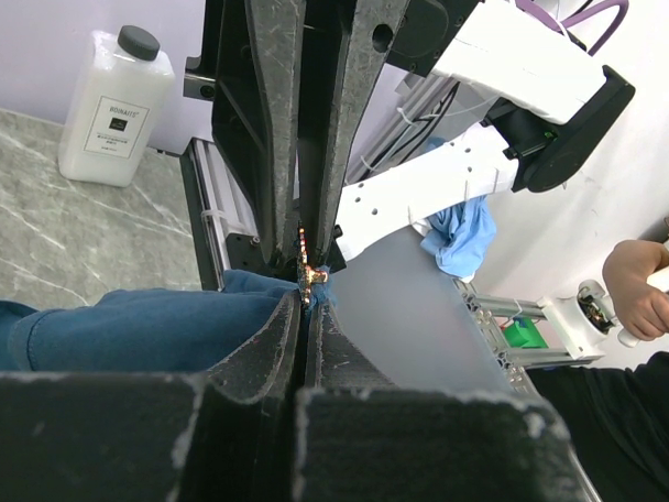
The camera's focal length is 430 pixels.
(1) Find out if the surface at (420,447) is farther than 12mm from the camera
Solution: yep
(2) From this vantage point, how far off is the surface at (288,62) in millimeters?
Solution: I'd say 133mm.
(3) Measure how far the surface at (420,447) and the surface at (596,402) are from each other. (Unit: millimeters)
Solution: Close to 1076mm.
(4) How far is the surface at (3,269) from the surface at (288,62) in millimeters?
Solution: Roughly 373mm.
(5) Does the surface at (121,178) appear deeper in the image than the surface at (28,270)?
Solution: yep
(6) Depth-wise, which is further back, the surface at (598,155) or the surface at (3,269)?
Solution: The farther one is the surface at (598,155).
(7) Estimate the real-world distance between the surface at (121,178) and the surface at (598,155). (Unit: millimeters)
Solution: Best guess: 1383mm.
(8) Work out how far the surface at (596,402) is from the camera's viewpoint. (Unit: millimeters)
Solution: The depth is 905mm.
